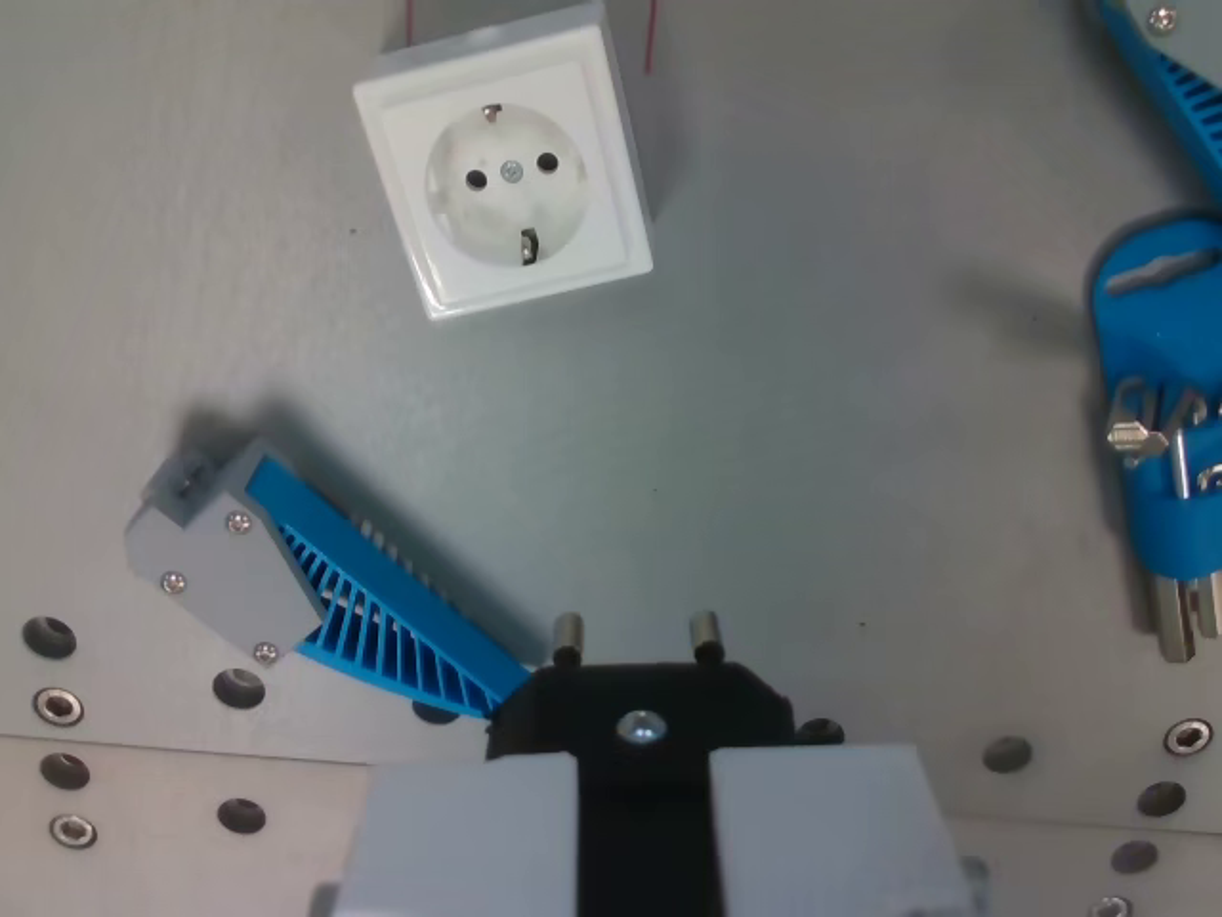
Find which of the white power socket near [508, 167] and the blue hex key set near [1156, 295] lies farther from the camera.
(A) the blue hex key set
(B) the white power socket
(A) the blue hex key set

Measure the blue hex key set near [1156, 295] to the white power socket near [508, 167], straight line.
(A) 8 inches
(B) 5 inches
(A) 8 inches

